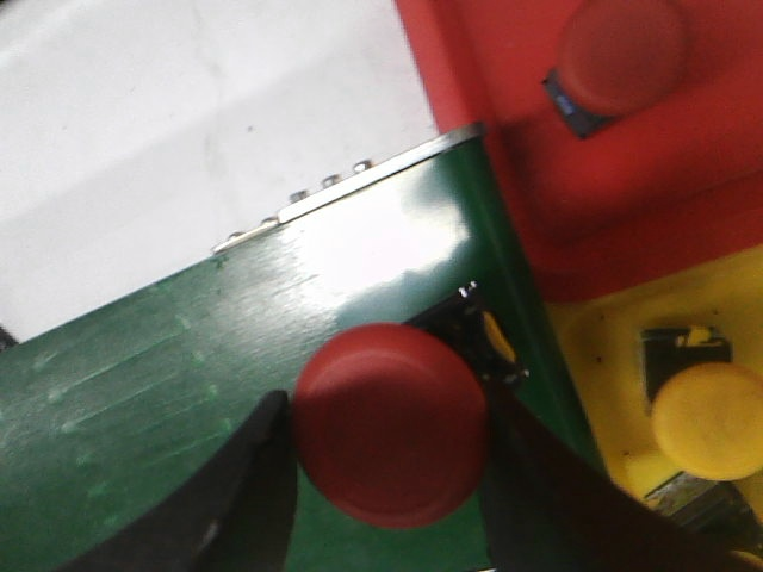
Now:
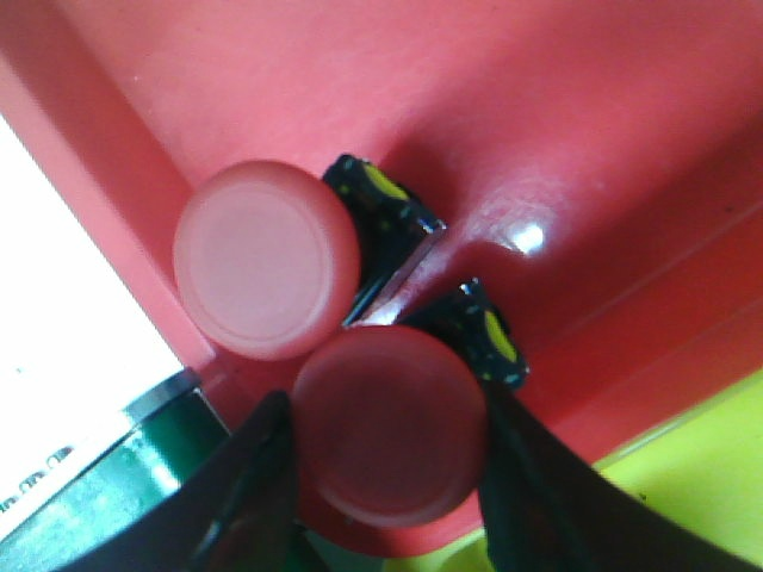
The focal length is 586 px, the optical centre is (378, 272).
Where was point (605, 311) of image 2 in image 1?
[738, 179]
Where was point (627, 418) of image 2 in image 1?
[753, 233]
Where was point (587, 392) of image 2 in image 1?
[729, 214]
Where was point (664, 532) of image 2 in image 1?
on the gripper
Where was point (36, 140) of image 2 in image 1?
out of view
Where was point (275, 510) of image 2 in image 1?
on the gripper
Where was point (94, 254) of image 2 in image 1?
[348, 53]
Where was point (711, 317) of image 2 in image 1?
out of view
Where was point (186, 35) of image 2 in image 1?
out of view
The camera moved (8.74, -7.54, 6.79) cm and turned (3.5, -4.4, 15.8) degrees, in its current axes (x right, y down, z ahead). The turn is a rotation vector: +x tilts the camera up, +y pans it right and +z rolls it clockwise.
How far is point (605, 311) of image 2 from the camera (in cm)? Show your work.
Same point in image 1: (738, 179)
Lens distortion: small
With the camera's turn undone = (738, 179) rotated by (-3.5, 4.4, -15.8) degrees = (761, 107)
Shift in y = 107 − 311 = -204 px
Pixels from centre = 107 − 272 = -165 px
Depth = (focal length × move down − pixels from centre × move ahead) / shift = (586 × (-7.54) − (-165) × 6.79) / (-204) = (-4418.44 − (-1120.35)) / (-204) = -3298.09 / (-204) = 16.2 cm
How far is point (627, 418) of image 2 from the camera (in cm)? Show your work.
Same point in image 1: (753, 233)
Lens distortion: small
With the camera's turn undone = (753, 233) rotated by (-3.5, 4.4, -15.8) degrees = (794, 156)
Shift in y = 156 − 418 = -262 px
Pixels from centre = 156 − 272 = -116 px
Depth = (focal length × move down − pixels from centre × move ahead) / shift = (586 × (-7.54) − (-116) × 6.79) / (-262) = (-4418.44 − (-787.64)) / (-262) = -3630.8 / (-262) = 13.9 cm
